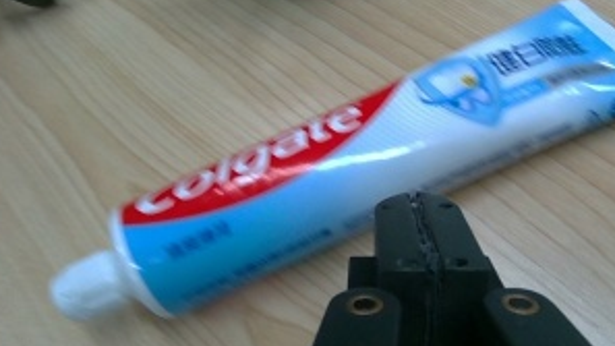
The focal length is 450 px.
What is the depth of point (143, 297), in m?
0.127
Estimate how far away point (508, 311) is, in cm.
6.9
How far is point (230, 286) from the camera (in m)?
0.136
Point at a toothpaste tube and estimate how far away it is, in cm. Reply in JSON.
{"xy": [555, 75], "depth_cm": 15.5}
